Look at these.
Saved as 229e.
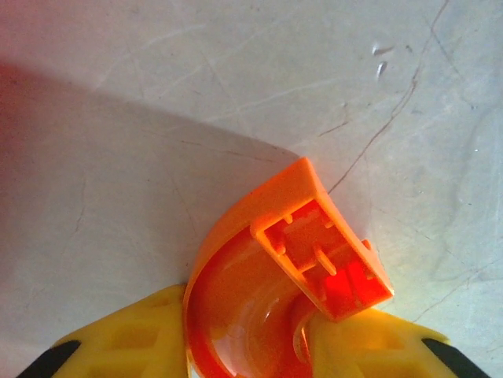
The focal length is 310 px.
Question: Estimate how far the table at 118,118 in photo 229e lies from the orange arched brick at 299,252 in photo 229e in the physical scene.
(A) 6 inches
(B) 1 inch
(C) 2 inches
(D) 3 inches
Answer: C

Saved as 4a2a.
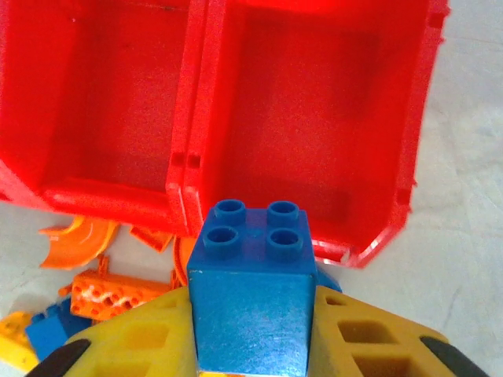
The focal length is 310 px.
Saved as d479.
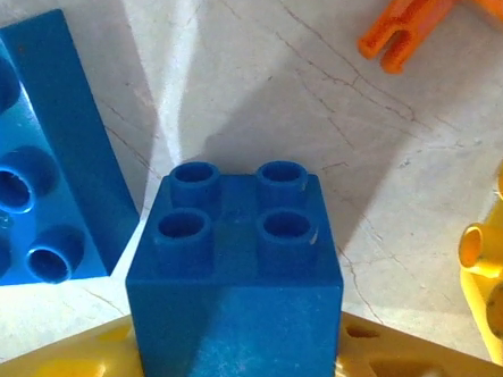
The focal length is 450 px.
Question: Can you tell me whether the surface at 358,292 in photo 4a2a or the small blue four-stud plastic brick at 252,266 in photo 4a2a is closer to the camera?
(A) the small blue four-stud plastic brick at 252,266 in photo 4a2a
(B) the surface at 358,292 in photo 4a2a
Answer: A

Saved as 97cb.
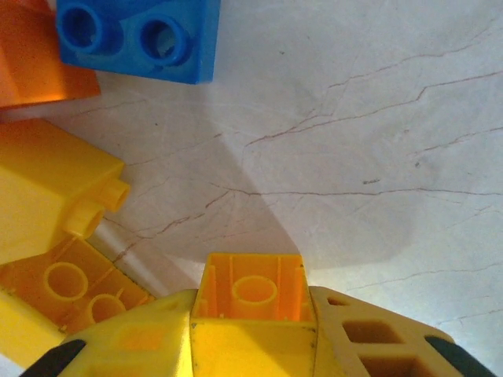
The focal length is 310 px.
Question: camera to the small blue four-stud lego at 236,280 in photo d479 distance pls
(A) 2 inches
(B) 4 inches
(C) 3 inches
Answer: C

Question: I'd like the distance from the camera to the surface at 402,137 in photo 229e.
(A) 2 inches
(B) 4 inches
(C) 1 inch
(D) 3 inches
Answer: D

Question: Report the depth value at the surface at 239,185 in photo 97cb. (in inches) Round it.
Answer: 4 inches

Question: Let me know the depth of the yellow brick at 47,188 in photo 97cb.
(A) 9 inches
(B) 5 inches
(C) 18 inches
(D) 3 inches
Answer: D

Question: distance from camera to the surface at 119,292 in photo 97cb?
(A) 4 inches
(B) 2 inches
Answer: A

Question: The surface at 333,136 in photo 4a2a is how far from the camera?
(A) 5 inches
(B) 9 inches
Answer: B

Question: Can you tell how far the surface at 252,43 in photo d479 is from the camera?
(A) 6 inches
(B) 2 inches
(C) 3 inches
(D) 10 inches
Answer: C

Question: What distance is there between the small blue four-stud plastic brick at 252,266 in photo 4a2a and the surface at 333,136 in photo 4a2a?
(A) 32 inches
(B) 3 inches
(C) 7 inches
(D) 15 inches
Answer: C

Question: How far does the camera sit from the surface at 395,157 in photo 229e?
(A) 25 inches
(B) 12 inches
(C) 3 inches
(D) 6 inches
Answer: C

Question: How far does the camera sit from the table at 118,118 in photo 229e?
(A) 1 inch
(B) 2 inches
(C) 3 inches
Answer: C

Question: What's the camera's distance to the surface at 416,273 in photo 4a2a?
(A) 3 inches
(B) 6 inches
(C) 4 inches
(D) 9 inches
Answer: D

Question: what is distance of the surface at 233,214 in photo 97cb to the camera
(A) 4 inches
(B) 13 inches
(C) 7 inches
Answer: A

